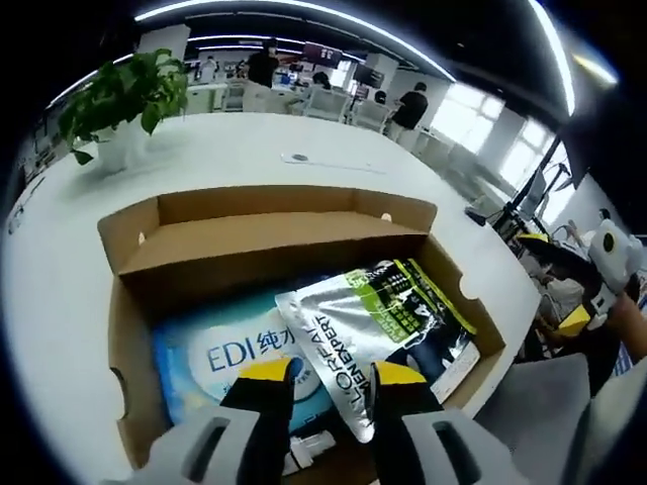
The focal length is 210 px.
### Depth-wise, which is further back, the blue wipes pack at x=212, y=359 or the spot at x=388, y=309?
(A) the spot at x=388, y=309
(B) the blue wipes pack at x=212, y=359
A

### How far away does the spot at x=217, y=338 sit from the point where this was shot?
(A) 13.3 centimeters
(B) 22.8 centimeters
A

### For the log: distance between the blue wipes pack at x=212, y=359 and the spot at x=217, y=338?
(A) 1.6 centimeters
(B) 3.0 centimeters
A

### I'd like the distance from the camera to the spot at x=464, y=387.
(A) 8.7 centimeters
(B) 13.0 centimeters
B

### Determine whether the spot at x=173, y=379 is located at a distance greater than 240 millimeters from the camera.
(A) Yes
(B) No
B

